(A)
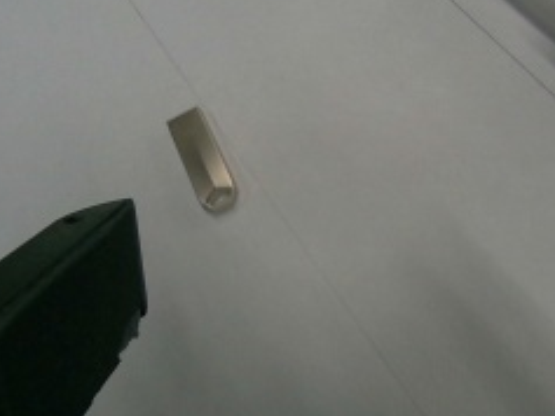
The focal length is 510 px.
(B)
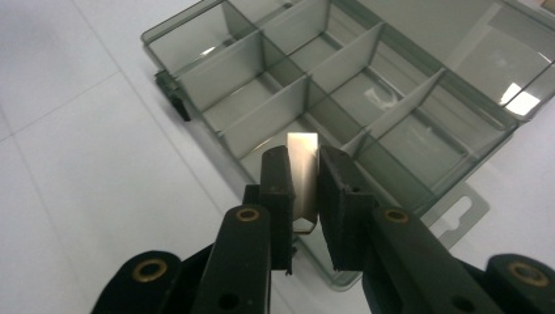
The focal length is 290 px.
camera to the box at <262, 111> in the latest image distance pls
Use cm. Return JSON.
{"estimate_cm": 16.5}
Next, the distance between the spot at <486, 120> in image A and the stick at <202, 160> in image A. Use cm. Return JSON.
{"estimate_cm": 9.2}
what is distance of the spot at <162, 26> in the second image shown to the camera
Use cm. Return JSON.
{"estimate_cm": 19.1}
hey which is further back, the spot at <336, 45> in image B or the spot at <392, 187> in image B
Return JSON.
{"estimate": "spot at <336, 45> in image B"}
